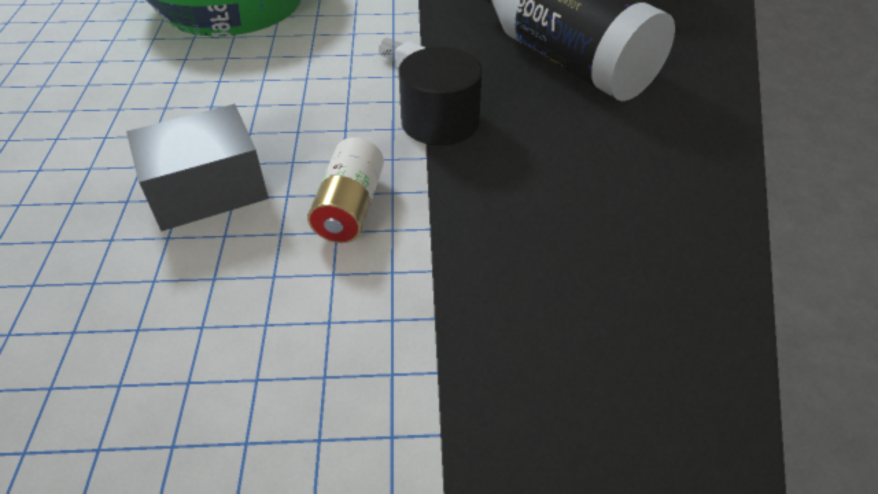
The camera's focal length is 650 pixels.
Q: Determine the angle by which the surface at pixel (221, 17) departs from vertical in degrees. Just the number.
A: 24
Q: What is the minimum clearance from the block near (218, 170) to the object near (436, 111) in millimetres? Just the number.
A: 85
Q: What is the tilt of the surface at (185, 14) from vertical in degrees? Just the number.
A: 24
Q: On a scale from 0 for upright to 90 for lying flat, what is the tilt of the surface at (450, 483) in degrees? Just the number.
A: 89
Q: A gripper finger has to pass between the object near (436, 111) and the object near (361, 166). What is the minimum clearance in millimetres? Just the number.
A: 35
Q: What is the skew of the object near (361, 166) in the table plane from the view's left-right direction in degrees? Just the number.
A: 81
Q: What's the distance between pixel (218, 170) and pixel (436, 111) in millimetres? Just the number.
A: 116
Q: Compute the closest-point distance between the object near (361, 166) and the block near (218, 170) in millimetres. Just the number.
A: 30
